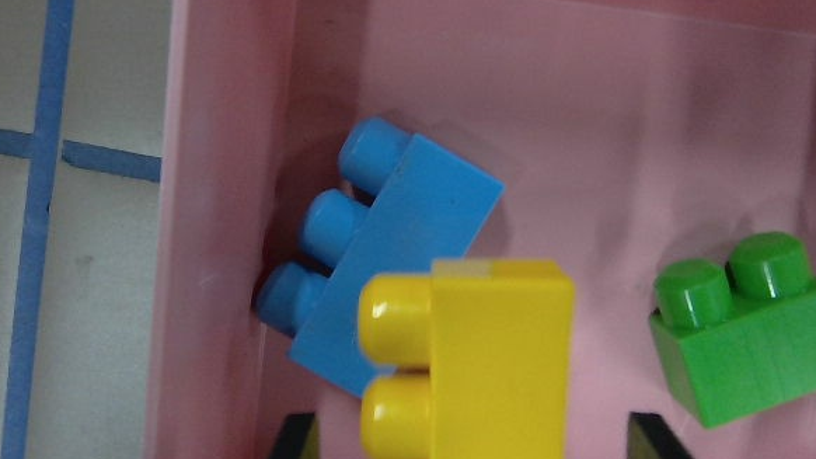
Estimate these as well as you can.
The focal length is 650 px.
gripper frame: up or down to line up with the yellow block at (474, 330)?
It's up in the gripper's frame.
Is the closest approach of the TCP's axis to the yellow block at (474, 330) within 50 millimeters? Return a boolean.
True
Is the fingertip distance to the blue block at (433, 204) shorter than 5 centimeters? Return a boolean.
False
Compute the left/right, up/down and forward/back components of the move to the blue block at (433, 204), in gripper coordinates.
It's 0.012 meters left, 0.047 meters up and 0.081 meters forward in the gripper's frame.
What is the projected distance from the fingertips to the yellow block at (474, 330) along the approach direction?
Still 0.010 meters.
